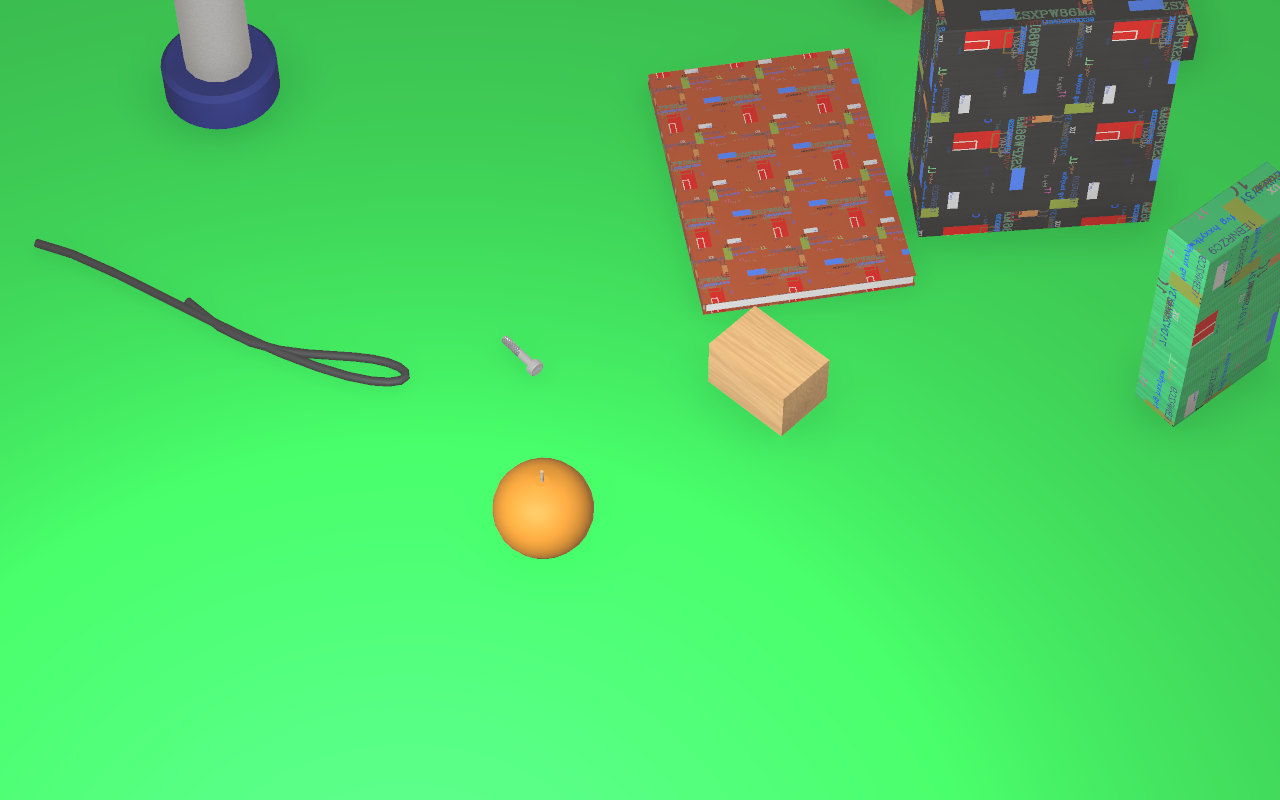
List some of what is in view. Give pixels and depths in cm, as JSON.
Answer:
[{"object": "block", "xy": [768, 370], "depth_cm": 210.5}, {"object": "book", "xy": [779, 181], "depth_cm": 224.6}]

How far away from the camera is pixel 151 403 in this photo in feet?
7.027

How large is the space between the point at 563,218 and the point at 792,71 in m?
0.212

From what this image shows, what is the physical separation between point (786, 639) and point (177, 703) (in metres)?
0.391

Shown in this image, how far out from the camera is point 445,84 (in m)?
2.320

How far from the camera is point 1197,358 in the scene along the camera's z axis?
6.812 feet

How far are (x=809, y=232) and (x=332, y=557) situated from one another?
419 mm

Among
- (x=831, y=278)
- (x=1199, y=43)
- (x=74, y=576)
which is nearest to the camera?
(x=74, y=576)

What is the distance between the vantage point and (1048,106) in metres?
2.130

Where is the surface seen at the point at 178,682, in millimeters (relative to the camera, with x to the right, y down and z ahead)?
(-294, 180, 2007)

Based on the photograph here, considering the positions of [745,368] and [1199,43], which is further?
[1199,43]

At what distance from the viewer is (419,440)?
2122mm

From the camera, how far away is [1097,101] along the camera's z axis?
83.87 inches

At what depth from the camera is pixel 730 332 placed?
6.972 feet

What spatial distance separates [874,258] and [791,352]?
127 mm

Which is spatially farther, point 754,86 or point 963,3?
point 754,86

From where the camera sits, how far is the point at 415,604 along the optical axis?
80.40 inches

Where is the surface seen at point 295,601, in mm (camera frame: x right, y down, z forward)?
(-224, 131, 2044)
